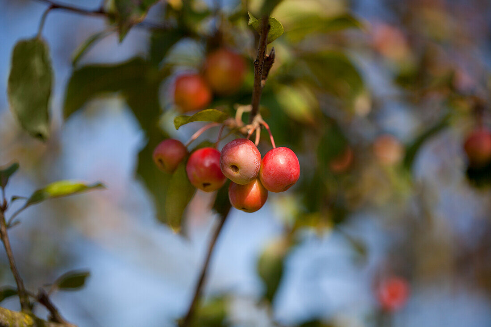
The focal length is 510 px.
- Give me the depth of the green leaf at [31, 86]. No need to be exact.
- Estimated at 0.33 m.
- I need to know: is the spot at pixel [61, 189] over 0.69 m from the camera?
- No
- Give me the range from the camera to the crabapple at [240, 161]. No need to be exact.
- Approximately 0.25 m.
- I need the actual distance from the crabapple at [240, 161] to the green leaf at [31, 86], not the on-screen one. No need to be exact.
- The distance is about 0.17 m.
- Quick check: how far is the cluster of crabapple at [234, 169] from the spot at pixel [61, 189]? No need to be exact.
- roughly 0.13 m
